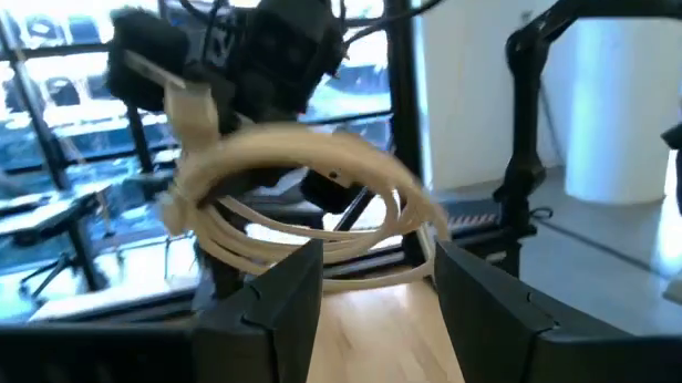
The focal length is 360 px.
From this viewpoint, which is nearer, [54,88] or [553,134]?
[54,88]

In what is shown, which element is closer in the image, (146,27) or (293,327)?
(293,327)

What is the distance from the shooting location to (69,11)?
2.641 metres

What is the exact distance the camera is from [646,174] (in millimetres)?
2844

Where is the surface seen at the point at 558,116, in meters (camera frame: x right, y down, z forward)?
(2.215, -0.761, 3.603)

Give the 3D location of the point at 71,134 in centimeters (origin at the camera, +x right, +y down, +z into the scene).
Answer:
(-215.9, -45.7, 286.2)

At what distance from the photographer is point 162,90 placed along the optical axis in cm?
24.6

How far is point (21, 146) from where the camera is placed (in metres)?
2.791

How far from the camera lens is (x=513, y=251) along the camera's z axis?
0.753 m

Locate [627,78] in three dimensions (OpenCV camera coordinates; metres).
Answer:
(2.168, -0.860, 2.669)

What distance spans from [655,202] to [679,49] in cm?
118.4

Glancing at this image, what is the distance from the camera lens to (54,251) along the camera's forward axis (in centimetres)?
279.3

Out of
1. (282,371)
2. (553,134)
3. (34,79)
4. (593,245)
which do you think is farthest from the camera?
(553,134)

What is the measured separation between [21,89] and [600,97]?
448.5 cm

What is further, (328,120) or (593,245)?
(328,120)

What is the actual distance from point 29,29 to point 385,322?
3.424 m

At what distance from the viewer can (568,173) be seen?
329.4 centimetres

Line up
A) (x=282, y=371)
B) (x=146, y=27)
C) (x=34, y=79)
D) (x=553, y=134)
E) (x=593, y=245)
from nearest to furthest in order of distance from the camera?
(x=282, y=371), (x=146, y=27), (x=593, y=245), (x=34, y=79), (x=553, y=134)

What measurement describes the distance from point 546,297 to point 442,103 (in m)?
3.558

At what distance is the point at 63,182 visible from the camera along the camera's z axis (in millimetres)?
2925

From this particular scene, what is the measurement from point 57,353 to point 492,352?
0.231ft

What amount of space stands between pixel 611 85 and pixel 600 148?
50.4 centimetres

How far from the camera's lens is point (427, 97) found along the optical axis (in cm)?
337.8
